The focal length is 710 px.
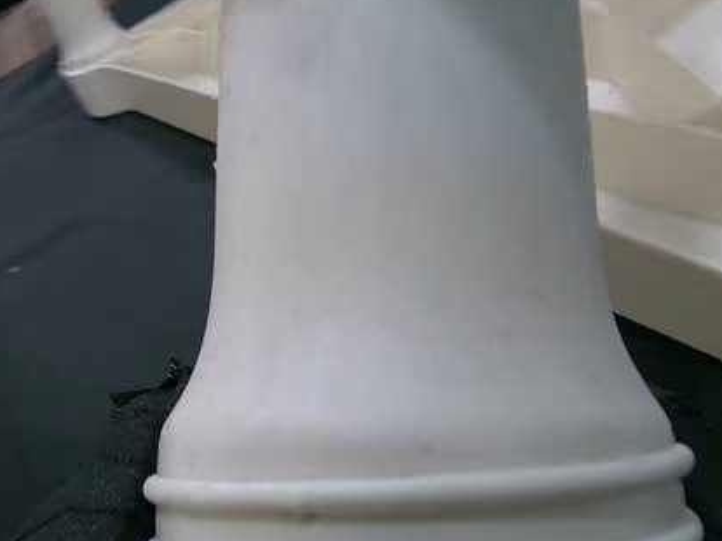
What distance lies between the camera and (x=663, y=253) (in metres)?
0.194

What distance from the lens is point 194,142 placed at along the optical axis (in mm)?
419

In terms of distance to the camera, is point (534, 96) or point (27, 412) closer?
point (534, 96)

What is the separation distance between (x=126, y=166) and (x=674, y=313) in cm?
32.6

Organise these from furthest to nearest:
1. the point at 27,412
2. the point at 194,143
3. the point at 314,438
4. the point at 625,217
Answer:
the point at 194,143 → the point at 27,412 → the point at 625,217 → the point at 314,438

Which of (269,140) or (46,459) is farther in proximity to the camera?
(46,459)

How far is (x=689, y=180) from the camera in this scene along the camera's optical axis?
220 mm

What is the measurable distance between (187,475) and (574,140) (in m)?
0.046

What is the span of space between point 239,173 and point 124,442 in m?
0.031

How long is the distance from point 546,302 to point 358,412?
0.062 feet

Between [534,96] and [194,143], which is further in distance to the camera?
[194,143]

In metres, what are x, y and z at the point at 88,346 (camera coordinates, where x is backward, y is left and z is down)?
(-0.296, 0.116, 0.032)

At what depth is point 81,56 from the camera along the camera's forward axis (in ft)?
1.603

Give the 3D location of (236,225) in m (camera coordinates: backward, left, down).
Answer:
(-0.067, 0.012, -0.004)

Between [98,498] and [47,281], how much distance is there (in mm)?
311

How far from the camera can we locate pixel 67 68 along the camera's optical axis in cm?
49.3

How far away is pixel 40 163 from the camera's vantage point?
1.536 feet

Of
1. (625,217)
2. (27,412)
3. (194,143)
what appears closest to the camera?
(625,217)

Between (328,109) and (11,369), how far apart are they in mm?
288

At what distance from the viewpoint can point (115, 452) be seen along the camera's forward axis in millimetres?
72

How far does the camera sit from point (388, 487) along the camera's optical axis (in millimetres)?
53

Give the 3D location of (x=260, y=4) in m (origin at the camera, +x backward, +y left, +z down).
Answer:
(-0.067, 0.009, -0.025)

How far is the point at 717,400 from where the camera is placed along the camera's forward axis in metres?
0.189
